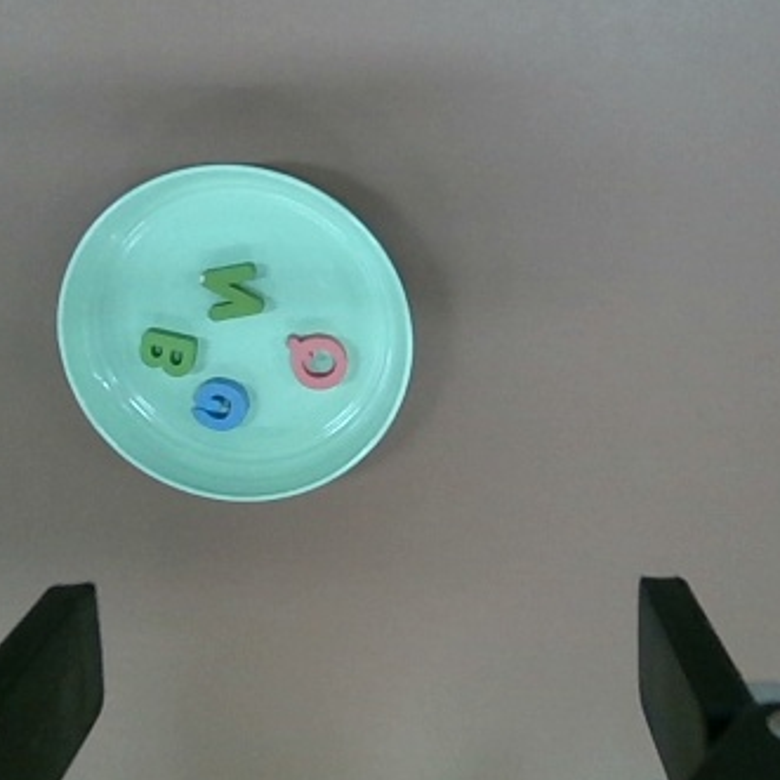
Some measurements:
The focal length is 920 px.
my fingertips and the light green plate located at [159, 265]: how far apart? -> about 38.7 centimeters
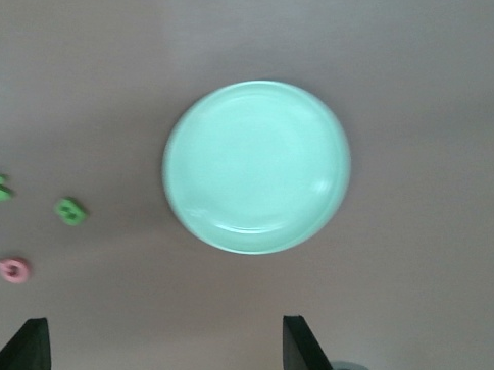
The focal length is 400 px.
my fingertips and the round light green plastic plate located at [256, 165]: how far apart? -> about 31.1 centimeters
